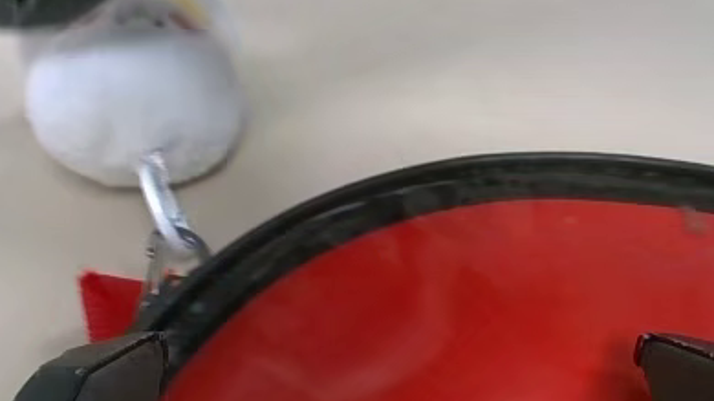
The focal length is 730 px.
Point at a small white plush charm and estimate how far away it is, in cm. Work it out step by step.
Location: (130, 83)
Edge pixels: (41, 141), (229, 47)
Apparent size = sqrt((229 - 41)^2 + (141 - 47)^2) = 210 px
Physical size ≈ 4.8 cm
Depth = focal length * physical size / apparent size = 730 * 4.8 / 210 = 16.7 cm
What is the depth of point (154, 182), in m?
0.158
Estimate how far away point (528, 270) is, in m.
0.122
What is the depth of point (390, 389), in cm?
10.9
